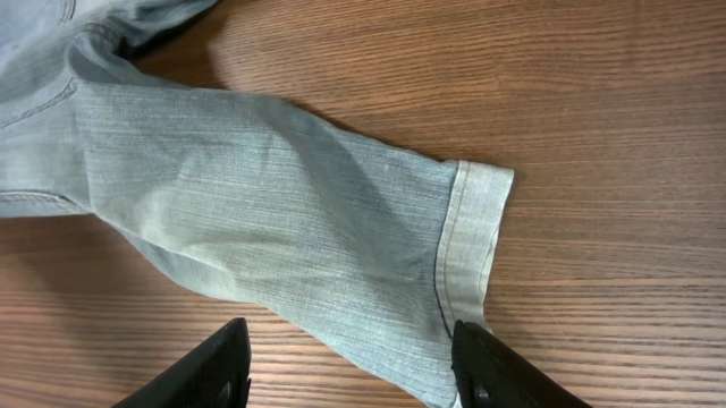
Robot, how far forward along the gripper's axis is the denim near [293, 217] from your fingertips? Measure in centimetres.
13.9 centimetres
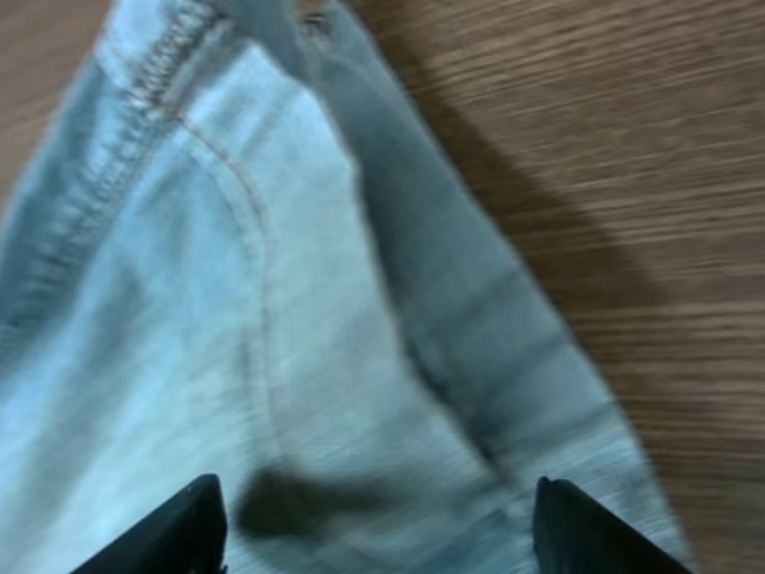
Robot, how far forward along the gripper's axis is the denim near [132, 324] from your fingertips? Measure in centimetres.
8.9 centimetres
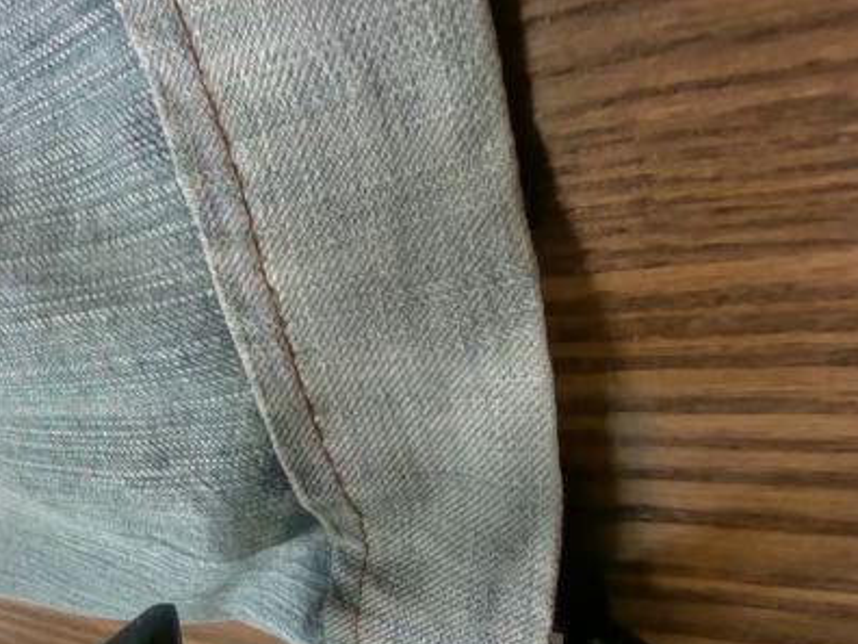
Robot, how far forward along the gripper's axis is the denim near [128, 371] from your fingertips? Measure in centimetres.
2.1 centimetres
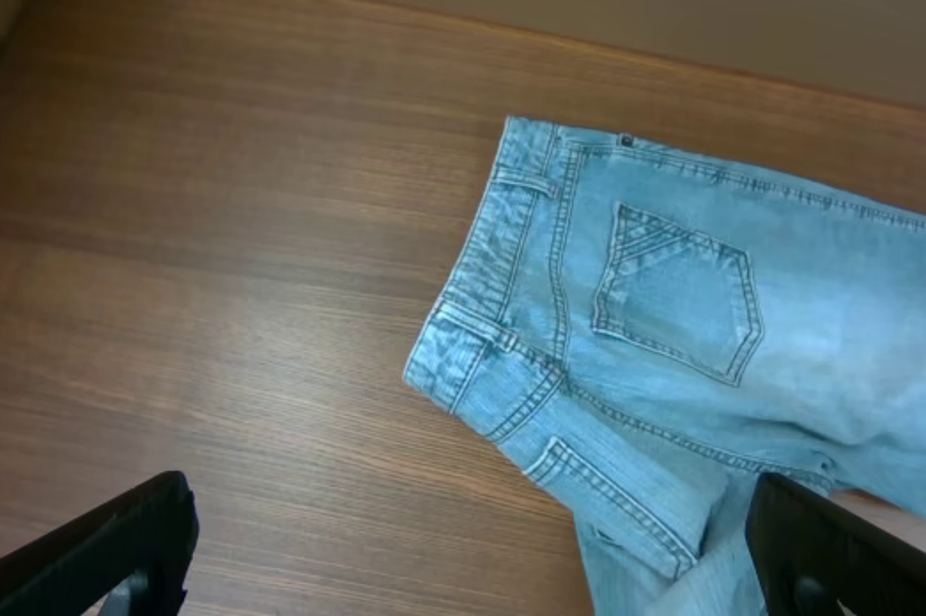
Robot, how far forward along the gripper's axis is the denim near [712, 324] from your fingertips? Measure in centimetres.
30.3 centimetres
